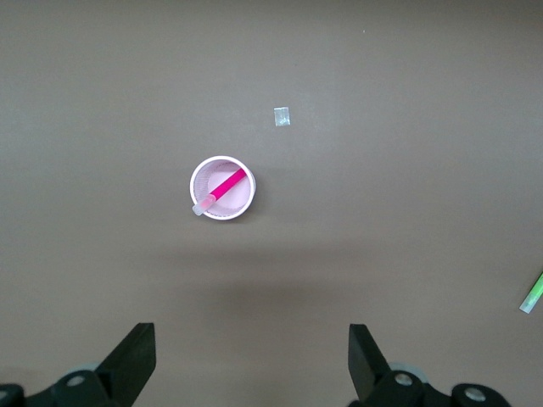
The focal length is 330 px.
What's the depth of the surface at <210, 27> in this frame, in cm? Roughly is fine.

Close to 52 cm.

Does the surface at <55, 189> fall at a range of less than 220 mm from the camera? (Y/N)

N.

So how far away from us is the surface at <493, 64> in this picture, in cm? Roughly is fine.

I'd estimate 53 cm.

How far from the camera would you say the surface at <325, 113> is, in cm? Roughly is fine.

The depth is 54 cm.

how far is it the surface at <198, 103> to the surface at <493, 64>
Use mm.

My estimate is 483 mm.

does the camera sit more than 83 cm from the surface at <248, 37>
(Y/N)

N.

